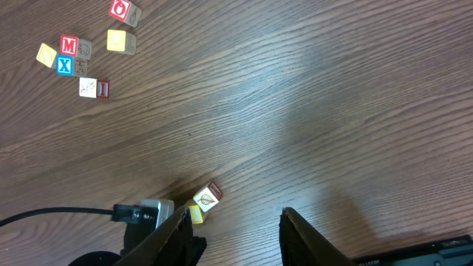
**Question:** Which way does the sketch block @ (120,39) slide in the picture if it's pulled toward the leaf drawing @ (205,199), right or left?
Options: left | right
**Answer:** right

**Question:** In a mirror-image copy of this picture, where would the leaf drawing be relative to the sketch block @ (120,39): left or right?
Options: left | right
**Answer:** left

